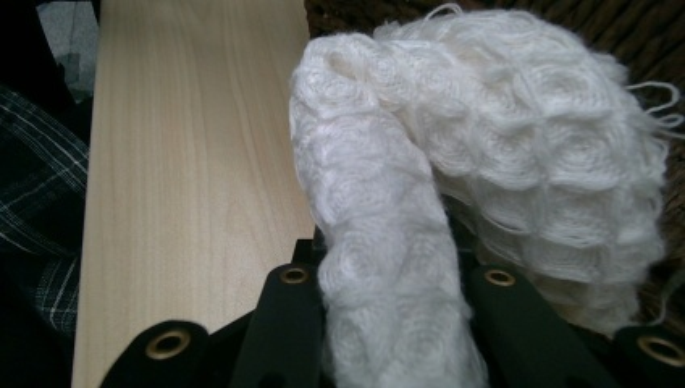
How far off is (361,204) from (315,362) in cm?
3.1

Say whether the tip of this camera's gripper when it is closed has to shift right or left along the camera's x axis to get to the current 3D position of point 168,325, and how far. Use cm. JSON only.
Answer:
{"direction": "left", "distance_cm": 4.1}

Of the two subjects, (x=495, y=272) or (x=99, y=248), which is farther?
(x=99, y=248)

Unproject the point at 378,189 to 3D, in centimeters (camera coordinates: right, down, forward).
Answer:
(0.8, -0.1, 7.2)

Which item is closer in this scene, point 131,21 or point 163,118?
point 163,118

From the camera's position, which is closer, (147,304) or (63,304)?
(147,304)

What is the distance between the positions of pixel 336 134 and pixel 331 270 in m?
0.030

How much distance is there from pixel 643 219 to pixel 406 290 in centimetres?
5.9

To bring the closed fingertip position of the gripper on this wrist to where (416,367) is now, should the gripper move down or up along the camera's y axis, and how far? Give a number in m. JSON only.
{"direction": "down", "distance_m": 0.021}

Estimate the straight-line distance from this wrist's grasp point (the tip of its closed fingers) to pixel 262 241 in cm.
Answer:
6.3

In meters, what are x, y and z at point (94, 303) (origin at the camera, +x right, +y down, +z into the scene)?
(-0.102, 0.045, 0.144)

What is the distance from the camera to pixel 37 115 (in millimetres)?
207

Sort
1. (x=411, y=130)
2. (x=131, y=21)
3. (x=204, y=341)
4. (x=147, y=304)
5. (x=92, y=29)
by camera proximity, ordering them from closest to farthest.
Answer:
(x=204, y=341) → (x=411, y=130) → (x=147, y=304) → (x=131, y=21) → (x=92, y=29)

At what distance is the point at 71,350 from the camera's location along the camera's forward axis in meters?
0.206

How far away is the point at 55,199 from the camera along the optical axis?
7.83 inches

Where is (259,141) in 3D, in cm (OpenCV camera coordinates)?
(-4.3, -2.7, 18.2)

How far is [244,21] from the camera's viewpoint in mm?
231

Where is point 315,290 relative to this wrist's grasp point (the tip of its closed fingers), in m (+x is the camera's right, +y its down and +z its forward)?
(-0.014, 0.013, -0.042)

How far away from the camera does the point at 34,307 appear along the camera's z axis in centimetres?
20.1

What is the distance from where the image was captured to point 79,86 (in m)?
1.132

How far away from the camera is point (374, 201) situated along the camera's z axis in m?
0.071

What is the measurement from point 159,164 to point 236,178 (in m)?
0.042

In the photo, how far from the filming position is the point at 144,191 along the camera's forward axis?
0.556 feet

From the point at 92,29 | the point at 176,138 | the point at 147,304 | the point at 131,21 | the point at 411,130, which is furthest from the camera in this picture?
the point at 92,29

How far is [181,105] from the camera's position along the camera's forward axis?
7.71 inches

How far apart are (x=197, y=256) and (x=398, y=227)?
115 millimetres

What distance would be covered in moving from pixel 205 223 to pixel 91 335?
6.1 centimetres
